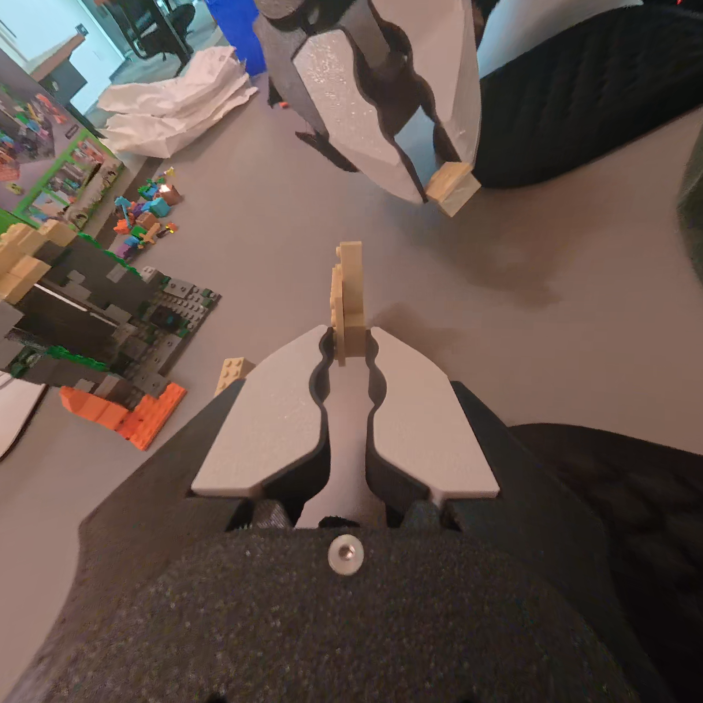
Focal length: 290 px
The surface at (123, 65) to the surface at (125, 350), how far? Answer in a sentence.
Answer:
The distance separating the surface at (123, 65) and the surface at (125, 350) is roughly 689.8 centimeters.
The surface at (165, 246) closer than the surface at (372, 320)?
Answer:
no
What depth does the camera see the surface at (622, 58) at? Answer in a sentence.
Answer:
Along the camera's viewing axis, the surface at (622, 58) is 20.2 centimeters out.
Pick the nearer of the surface at (529, 232) and the surface at (125, 350). Answer in a sentence.
Answer:
Checking the surface at (529, 232) against the surface at (125, 350), the one with less depth is the surface at (529, 232).
Which is the more distant of the surface at (393, 519) and the surface at (123, 65)? Answer in a sentence.
Answer:
From the camera's viewpoint, the farther of the surface at (393, 519) and the surface at (123, 65) is the surface at (123, 65).
distance the surface at (529, 232) and the surface at (393, 519)
Answer in a sentence.
Answer:
distance from the surface at (529, 232) to the surface at (393, 519) is roughly 18.8 centimeters
Tell me the distance between the surface at (622, 58) and the surface at (372, 320). Answer in a sentence.
Answer:
The direct distance between the surface at (622, 58) and the surface at (372, 320) works out to 25.0 centimeters.
